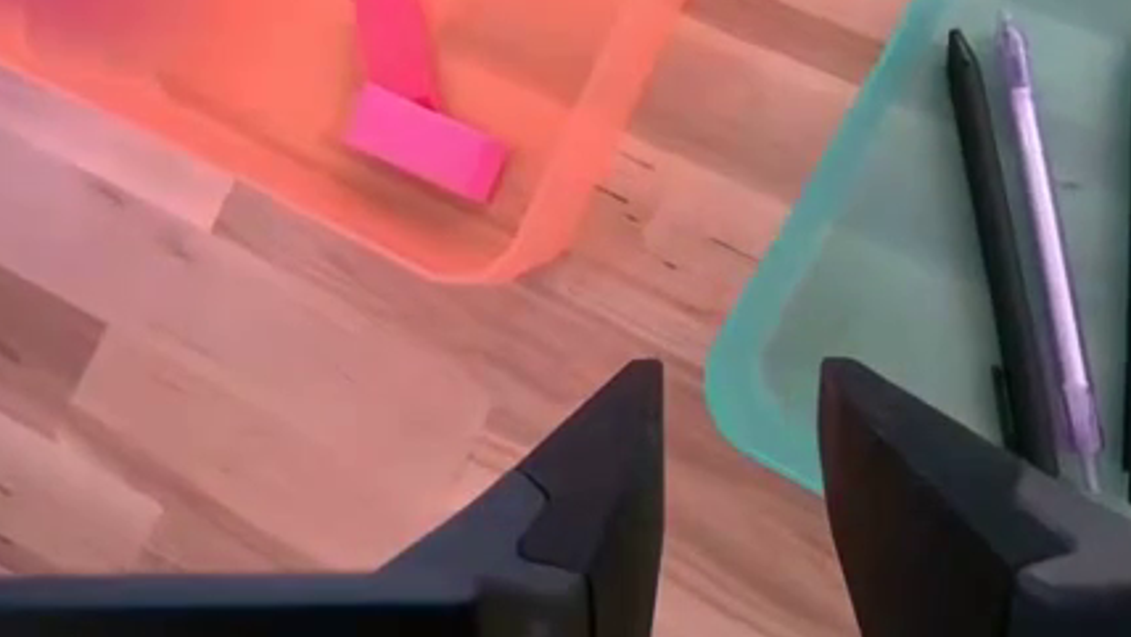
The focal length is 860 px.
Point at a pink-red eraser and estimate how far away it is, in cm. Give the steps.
Position in the image: (408, 136)
Opposite edges: (355, 111), (497, 175)
Apparent size = sqrt((497 - 355)**2 + (175 - 111)**2) = 156 px
Actual size ~ 5.1 cm
Depth = focal length * actual size / apparent size = 860 * 5.1 / 156 = 28.1 cm
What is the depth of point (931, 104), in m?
0.27
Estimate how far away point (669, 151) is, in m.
0.28
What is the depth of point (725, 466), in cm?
26.8
